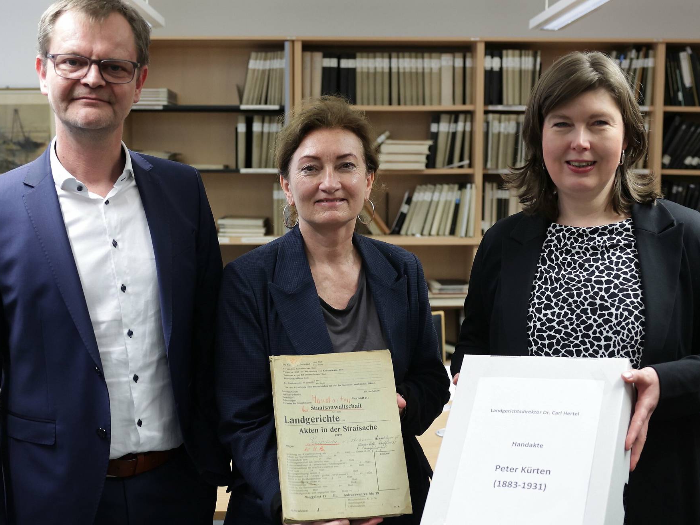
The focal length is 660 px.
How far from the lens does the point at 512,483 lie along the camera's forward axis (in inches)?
42.2

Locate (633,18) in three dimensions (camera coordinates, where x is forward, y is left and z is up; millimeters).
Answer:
(5112, -2190, 1884)

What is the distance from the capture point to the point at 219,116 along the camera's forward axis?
16.5 feet

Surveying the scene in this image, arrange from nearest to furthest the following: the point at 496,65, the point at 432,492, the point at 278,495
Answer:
the point at 432,492 → the point at 278,495 → the point at 496,65

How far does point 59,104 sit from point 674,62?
14.9ft

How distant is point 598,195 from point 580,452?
0.68 m

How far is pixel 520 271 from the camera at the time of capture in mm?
1533

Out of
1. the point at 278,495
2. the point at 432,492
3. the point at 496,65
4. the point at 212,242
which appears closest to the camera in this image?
the point at 432,492

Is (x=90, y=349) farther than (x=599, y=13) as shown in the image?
No

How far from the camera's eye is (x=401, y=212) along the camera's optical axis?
193 inches

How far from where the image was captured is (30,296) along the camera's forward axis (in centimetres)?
139

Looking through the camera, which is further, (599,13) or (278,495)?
(599,13)

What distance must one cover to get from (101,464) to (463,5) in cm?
458

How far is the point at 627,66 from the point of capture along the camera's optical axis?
4699 mm

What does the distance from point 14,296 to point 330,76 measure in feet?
12.0

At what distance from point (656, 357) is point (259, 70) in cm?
394

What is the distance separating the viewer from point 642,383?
1194mm

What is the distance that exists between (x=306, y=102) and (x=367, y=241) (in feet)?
1.23

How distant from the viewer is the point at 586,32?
201 inches

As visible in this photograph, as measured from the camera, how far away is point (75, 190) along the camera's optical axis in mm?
1495

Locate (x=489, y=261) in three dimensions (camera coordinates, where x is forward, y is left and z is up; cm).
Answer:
(164, -35, 0)

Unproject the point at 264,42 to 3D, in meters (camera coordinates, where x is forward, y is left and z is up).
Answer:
(4.83, 0.63, 1.60)
